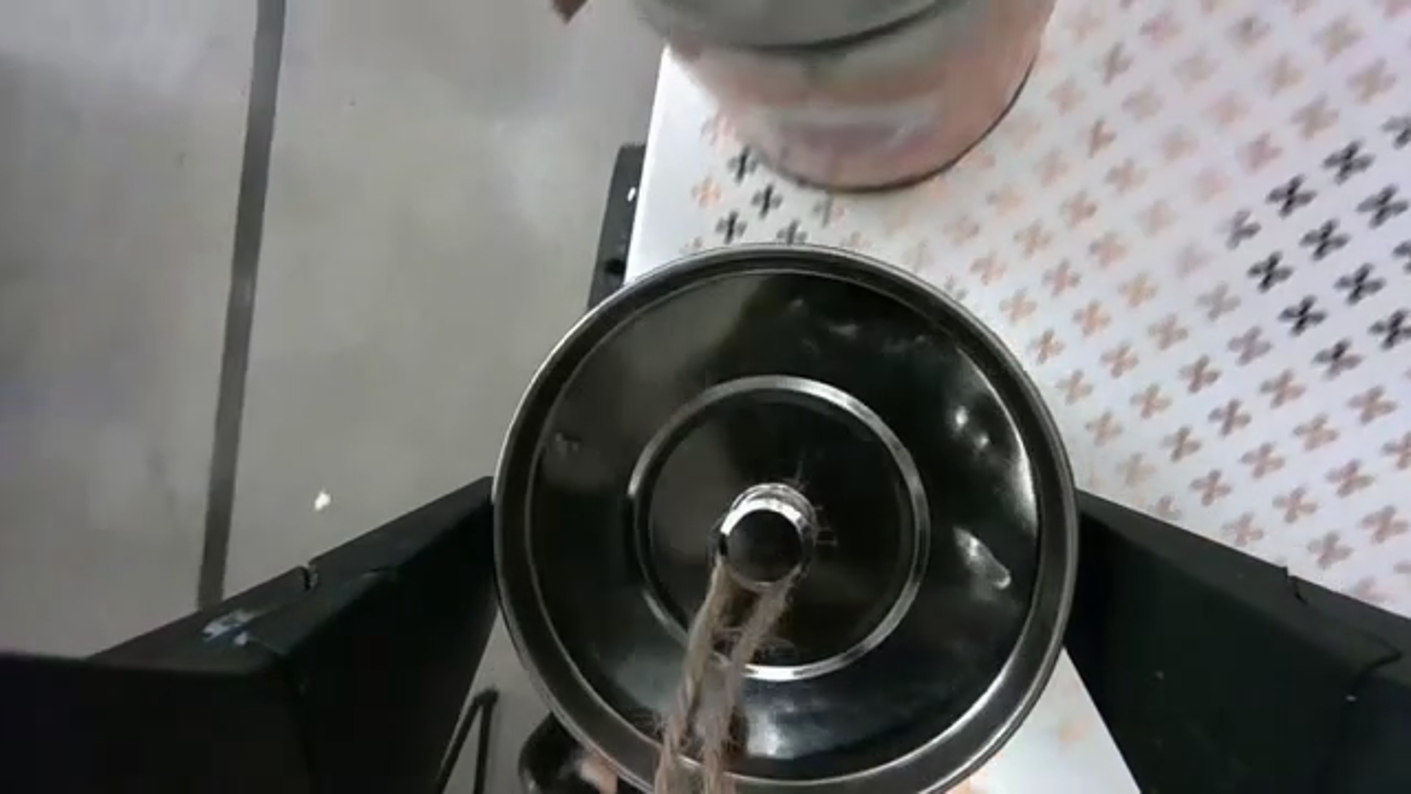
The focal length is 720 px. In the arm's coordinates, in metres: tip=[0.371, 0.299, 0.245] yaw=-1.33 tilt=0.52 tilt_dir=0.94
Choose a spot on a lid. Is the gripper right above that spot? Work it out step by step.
Lid: pixel (781, 420)
Going straight down, the gripper lands at: (777, 528)
Gap right in the image ≈ 0.004 m
Gap up in the image ≈ 0.017 m
Image right, in the arm's axes = (cos(yaw), sin(yaw)) = (cos(-1.33), sin(-1.33)) = (0.238, -0.971)
Image up, in the arm's axes = (-sin(yaw), cos(yaw)) = (0.971, 0.238)
Move = gap right × image right + gap up × image up = 0.004 × (0.238, -0.971) + 0.017 × (0.971, 0.238) = (0.017, 0.000) m
Target = tip + move = (0.371, 0.299) + (0.017, 0.000) = (0.388, 0.299) m
Distance to move = √(0.017² + 0.000²) = 0.017 m
Lined up (within 0.02 m)? 0.017 < 0.02, so yes
